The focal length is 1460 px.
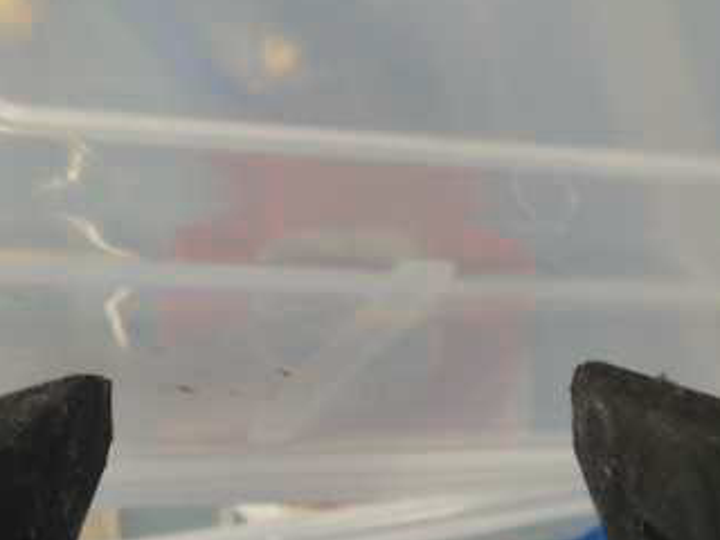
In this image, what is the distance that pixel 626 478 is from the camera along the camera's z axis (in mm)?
136

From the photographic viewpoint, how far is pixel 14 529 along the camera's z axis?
0.413ft

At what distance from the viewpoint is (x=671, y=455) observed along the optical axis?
122mm

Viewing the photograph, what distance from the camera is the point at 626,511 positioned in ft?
0.450
